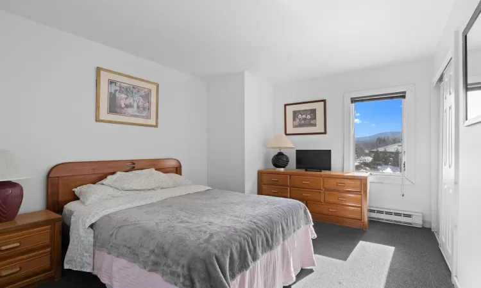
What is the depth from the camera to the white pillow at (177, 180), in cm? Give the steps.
Edges: (165, 173), (192, 183)
Real size across the view: about 42.1 cm
Size in the image = sqrt((192 - 165)^2 + (183 - 173)^2) = 29 px
Focal length: about 240 px
Distance from the camera = focal length * real size / size in the image = 240 * 42.1 / 29 = 348.4 cm
